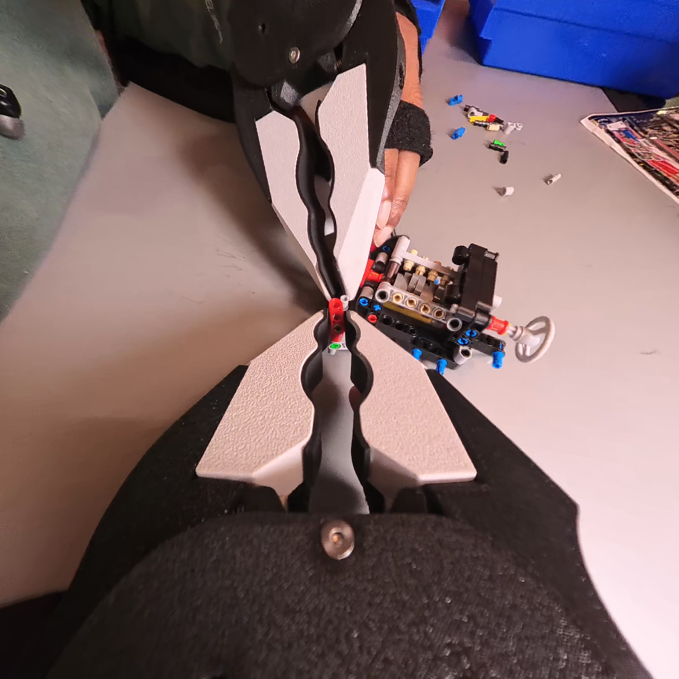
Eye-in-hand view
What depth does the camera see the spot at pixel (167, 209) at? approximately 213 mm
How far is the spot at pixel (482, 402) away from the spot at pixel (167, 209)? approximately 257 mm
The spot at pixel (482, 402) closer than 100 mm to the lens? Yes or no? no
Estimate how far the spot at pixel (596, 546) lies from the spot at pixel (273, 286) in the physical scene. approximately 228 mm
Work out how far the spot at pixel (54, 205) is from the camera's viewpoint. approximately 187 mm
